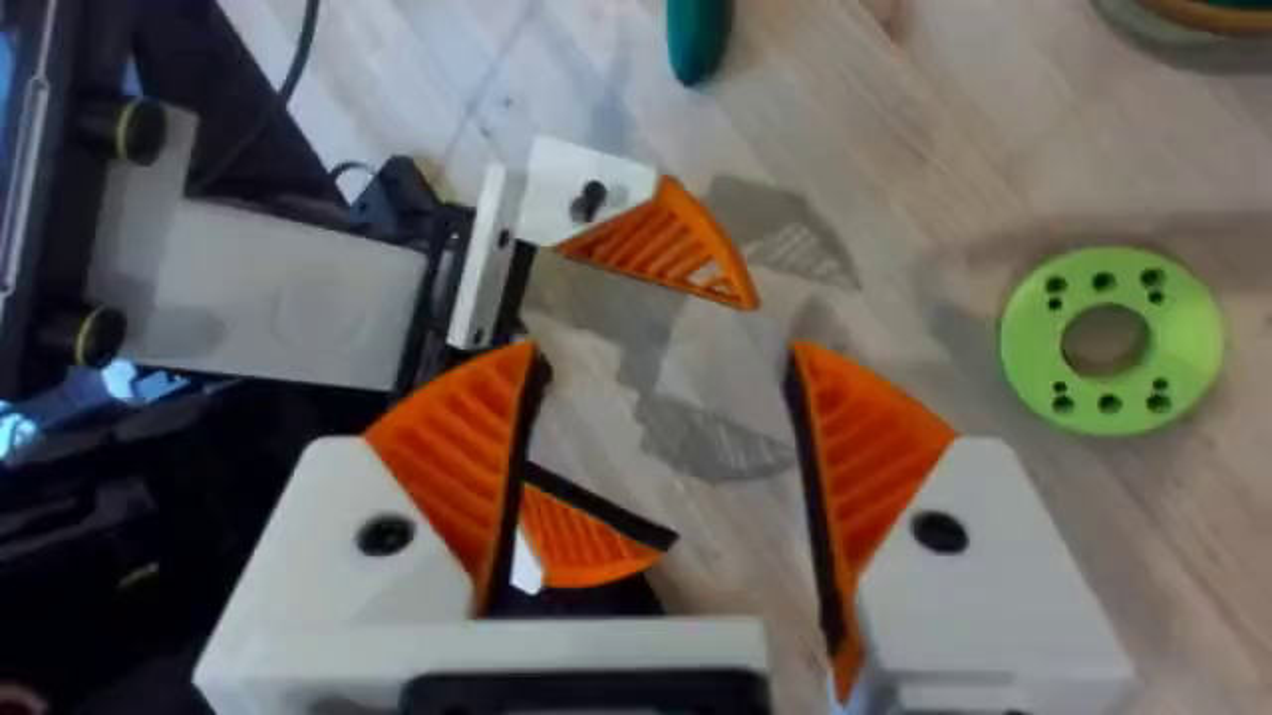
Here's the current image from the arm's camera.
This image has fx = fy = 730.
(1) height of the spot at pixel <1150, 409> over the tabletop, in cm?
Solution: 1.6cm.
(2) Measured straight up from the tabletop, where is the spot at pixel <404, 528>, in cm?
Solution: 35.0cm.
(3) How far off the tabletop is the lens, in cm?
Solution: 41.4cm.
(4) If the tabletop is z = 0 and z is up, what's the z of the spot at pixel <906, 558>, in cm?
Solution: 32.8cm.
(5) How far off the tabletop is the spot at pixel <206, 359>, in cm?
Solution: 26.3cm.
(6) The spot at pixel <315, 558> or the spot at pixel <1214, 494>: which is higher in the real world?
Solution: The spot at pixel <315, 558>.
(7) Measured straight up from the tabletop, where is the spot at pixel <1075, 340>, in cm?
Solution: 0.0cm.
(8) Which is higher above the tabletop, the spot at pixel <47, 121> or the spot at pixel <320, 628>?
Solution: The spot at pixel <320, 628>.
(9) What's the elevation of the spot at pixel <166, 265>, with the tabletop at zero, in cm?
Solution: 27.3cm.
